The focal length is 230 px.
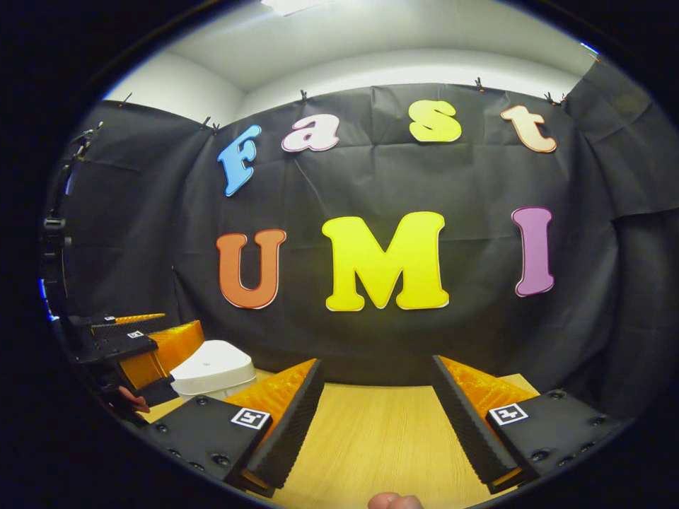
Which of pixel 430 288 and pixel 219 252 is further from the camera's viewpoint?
pixel 219 252

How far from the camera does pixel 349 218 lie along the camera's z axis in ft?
2.051

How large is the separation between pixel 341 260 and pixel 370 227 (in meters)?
0.127

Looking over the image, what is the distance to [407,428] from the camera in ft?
1.293

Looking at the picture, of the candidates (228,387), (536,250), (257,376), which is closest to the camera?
(228,387)

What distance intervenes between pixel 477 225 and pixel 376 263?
1.002ft

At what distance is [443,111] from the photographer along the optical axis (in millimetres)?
630

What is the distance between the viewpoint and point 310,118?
2.405 feet

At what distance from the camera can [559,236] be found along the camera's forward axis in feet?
1.480

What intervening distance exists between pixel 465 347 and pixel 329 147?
0.844m

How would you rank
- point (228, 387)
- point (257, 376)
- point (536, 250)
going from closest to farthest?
point (228, 387) → point (536, 250) → point (257, 376)

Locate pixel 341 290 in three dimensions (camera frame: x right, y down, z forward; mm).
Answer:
(5, 112, 610)

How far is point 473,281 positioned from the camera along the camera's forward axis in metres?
0.517

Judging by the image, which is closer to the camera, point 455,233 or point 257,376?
point 455,233

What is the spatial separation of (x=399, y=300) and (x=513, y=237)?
386 millimetres

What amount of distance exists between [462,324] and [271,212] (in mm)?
689

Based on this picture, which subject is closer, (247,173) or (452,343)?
(452,343)

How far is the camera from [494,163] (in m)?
0.557

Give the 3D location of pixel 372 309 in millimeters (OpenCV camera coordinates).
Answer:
(86, 169, 587)

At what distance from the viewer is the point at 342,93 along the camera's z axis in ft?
2.384

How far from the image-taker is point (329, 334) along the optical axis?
0.626 meters

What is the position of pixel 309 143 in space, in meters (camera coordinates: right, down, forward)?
(-0.121, -0.443, 0.716)

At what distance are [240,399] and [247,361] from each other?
0.362 m
